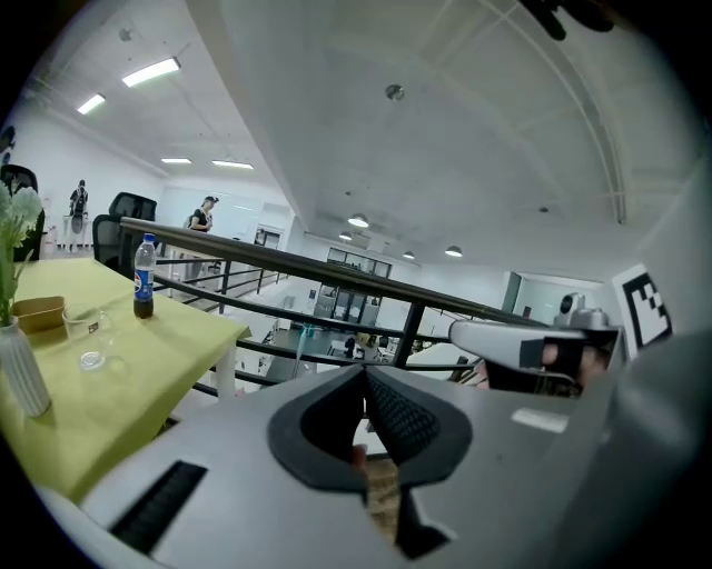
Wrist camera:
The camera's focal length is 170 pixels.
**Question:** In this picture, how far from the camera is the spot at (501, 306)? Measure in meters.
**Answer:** 4.386 m

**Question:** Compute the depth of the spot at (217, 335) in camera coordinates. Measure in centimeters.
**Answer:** 39.2 cm

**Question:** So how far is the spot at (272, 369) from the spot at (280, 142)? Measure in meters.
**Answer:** 5.779 m

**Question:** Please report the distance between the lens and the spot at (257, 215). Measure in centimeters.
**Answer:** 439.7 cm

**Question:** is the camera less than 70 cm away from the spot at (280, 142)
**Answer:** nope

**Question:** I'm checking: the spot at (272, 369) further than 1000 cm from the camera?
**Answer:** nope

